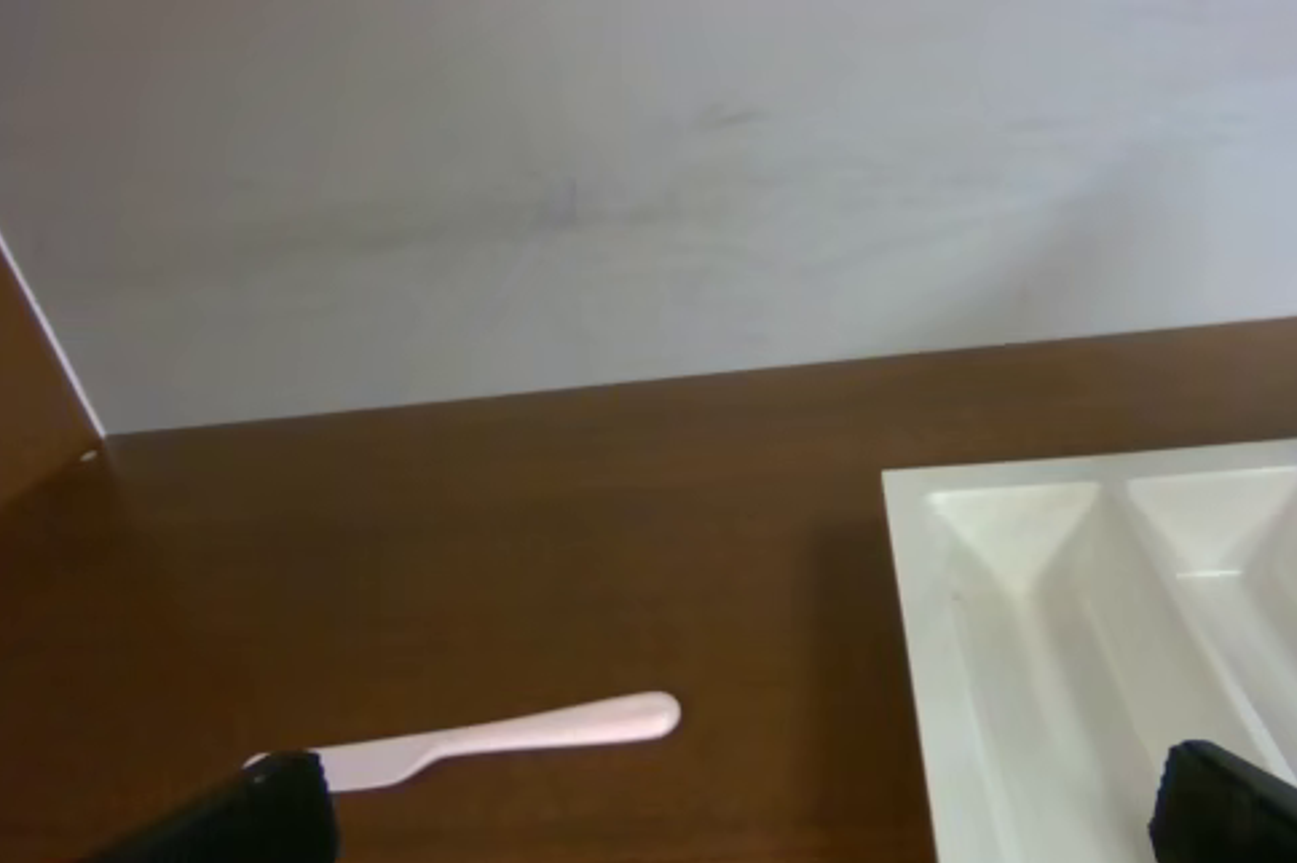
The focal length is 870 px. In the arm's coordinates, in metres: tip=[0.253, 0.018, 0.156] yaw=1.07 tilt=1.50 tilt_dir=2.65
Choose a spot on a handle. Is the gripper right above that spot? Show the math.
Handle: at (631, 719)
Going straight down, the gripper lands: below the picture
Error right in the picture: about -0.065 m
Error up in the picture: about 0.177 m
Picture right, in the arm's axes = (cos(yaw), sin(yaw)) = (cos(1.07), sin(1.07)) = (0.480, 0.877)
Picture up, in the arm's axes = (-sin(yaw), cos(yaw)) = (-0.877, 0.480)
Move = error right * picture right + error up * picture up = -0.065 * (0.480, 0.877) + 0.177 * (-0.877, 0.480) = (-0.186, 0.028) m
Goal = tip + move = (0.253, 0.018) + (-0.186, 0.028) = (0.067, 0.046) m
Distance to move = sqrt((-0.186)^2 + 0.028^2) = 0.188 m
Lined up (within 0.02 m)? 0.188 >= 0.02, so no
